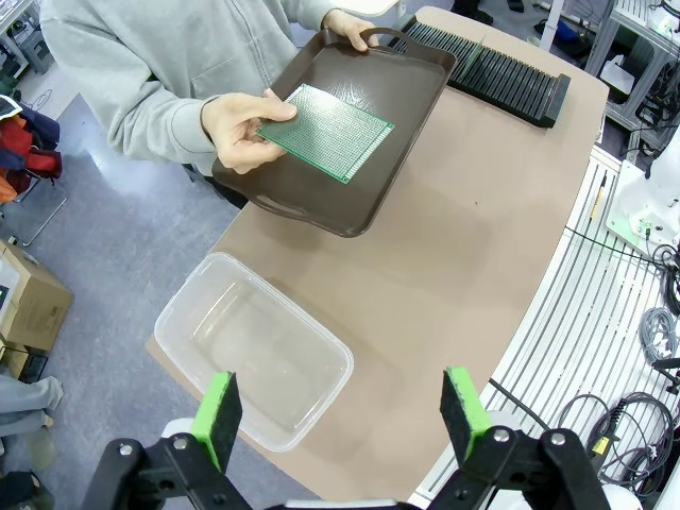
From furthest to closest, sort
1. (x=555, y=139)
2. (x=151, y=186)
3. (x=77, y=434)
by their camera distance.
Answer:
(x=151, y=186) → (x=77, y=434) → (x=555, y=139)

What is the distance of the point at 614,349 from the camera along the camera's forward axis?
2.355 feet

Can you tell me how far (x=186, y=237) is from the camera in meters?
1.789

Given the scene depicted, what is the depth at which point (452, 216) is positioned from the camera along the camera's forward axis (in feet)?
2.395

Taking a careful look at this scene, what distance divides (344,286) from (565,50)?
7.601 ft

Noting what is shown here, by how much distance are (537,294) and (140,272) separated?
175.0 cm

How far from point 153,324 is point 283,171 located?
1396 millimetres

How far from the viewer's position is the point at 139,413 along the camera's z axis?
4.965 ft

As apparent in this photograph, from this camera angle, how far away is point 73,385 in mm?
1590

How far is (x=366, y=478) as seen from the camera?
0.592m

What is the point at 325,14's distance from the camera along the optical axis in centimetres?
66.3

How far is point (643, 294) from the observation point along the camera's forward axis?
0.745 meters

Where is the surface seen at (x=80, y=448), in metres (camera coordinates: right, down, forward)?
(-1.339, 0.972, 1.469)

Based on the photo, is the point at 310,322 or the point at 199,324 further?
the point at 199,324

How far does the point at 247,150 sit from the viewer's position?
0.466 m

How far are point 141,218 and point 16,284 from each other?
2.611 ft

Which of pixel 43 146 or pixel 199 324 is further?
pixel 43 146

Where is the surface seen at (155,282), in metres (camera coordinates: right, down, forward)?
(-0.908, 0.110, 1.730)

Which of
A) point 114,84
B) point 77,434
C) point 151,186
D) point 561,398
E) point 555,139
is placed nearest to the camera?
point 114,84

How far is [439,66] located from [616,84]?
166.7 centimetres

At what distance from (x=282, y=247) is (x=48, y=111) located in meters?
3.124

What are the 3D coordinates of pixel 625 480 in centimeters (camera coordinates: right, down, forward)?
(65.5, 50.9, 59.5)

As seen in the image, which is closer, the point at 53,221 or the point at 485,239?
the point at 485,239
